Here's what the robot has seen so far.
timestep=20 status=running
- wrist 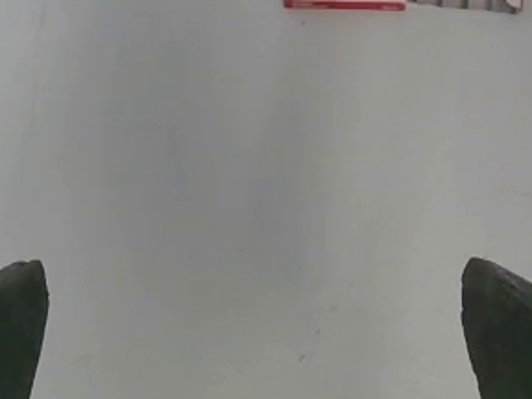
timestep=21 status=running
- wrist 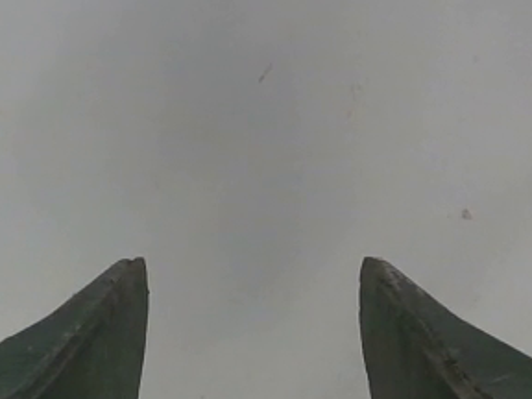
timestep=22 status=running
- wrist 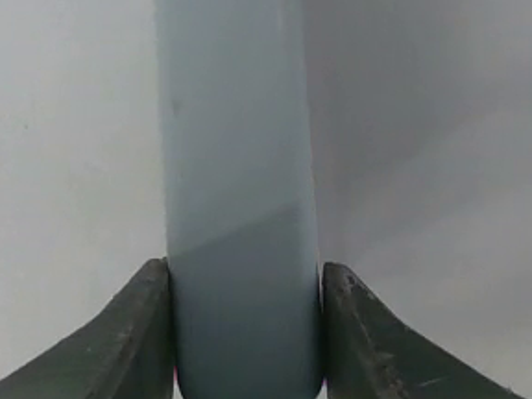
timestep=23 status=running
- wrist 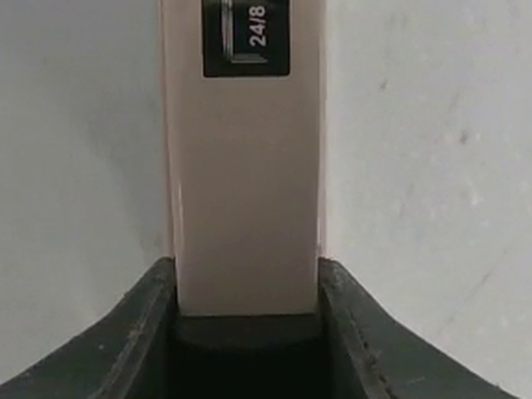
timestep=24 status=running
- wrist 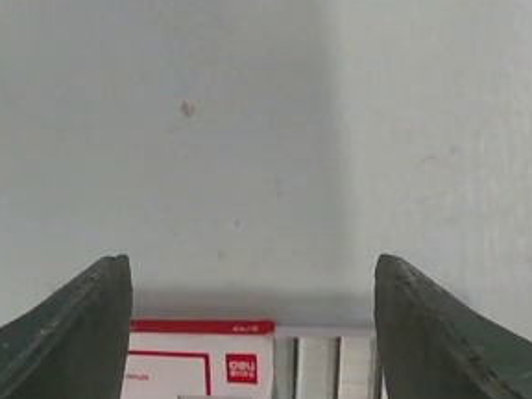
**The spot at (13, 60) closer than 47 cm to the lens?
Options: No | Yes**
Yes

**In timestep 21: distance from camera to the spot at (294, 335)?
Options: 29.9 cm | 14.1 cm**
29.9 cm

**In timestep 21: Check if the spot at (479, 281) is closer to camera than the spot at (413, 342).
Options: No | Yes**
No

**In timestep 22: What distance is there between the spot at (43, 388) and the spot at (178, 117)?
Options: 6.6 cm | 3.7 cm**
6.6 cm

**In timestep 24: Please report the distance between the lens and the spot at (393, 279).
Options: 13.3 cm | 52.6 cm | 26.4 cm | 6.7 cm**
13.3 cm

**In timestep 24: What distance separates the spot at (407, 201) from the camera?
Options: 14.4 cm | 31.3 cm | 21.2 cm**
21.2 cm

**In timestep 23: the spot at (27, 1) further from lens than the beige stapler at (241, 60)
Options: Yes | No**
Yes

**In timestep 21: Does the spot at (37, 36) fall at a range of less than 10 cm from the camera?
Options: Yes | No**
No

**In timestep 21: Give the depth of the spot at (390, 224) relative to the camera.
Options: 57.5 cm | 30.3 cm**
30.3 cm

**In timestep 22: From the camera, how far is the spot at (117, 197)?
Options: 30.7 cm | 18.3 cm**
18.3 cm

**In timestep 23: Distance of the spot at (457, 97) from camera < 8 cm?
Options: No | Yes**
No

